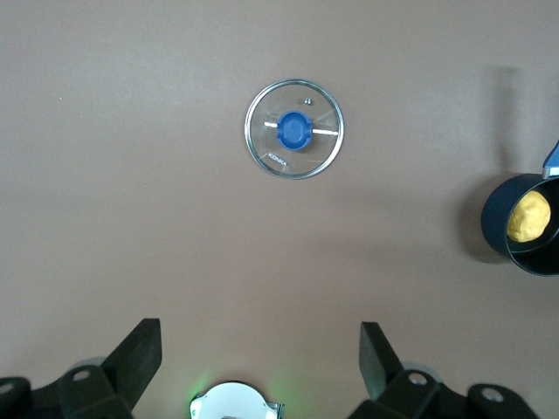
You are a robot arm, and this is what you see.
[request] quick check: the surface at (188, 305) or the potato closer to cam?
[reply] The potato.
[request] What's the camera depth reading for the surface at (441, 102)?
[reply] 58.2 cm.
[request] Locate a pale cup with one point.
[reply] Not visible.
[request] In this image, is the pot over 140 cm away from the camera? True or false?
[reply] False.
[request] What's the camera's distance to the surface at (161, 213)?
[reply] 63.6 cm.
